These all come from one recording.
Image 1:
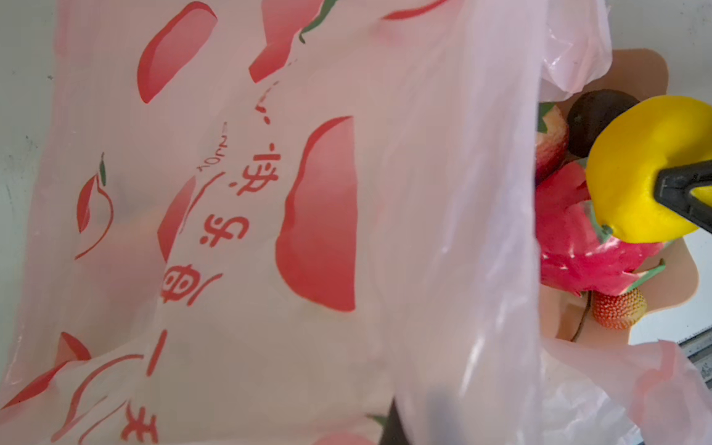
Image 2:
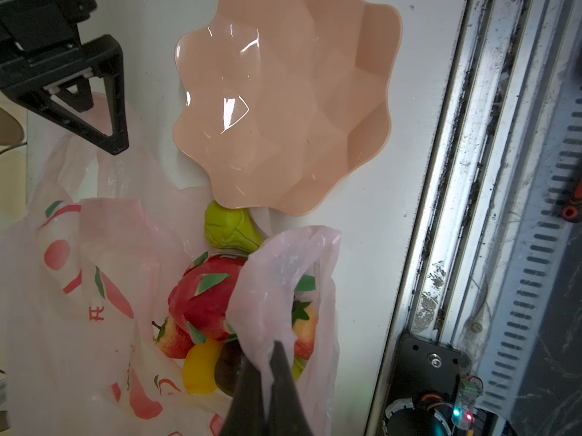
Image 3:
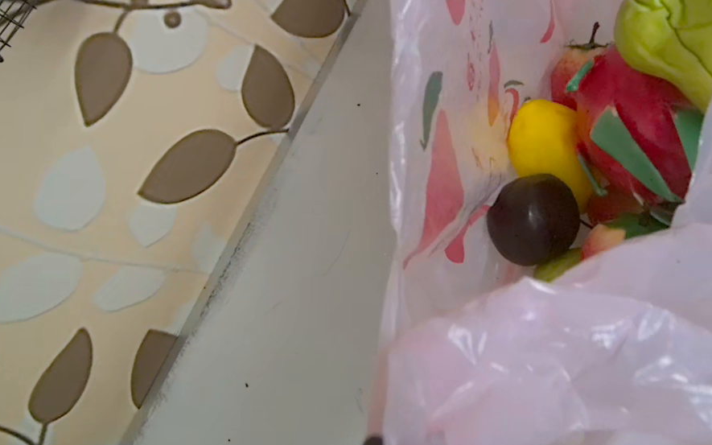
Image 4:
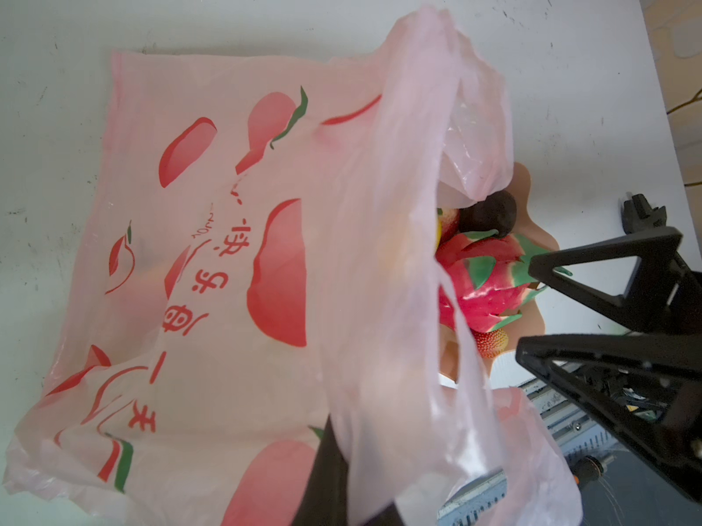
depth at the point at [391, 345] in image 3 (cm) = 11.1
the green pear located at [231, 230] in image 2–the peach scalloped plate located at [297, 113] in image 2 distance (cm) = 15.9
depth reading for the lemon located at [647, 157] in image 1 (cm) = 20.1
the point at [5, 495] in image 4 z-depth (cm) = 23.8
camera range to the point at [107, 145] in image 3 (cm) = 55.2
